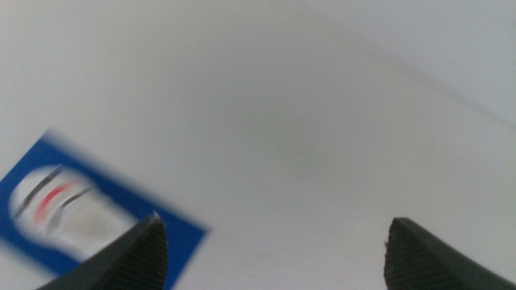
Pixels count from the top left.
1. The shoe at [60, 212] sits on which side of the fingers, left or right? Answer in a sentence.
Relative to the end effector, the shoe at [60, 212] falls on the left.
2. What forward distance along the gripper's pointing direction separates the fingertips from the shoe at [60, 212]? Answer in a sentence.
The shoe at [60, 212] lies ahead of the gripper tips, along the gripper axis, by 18.2cm.
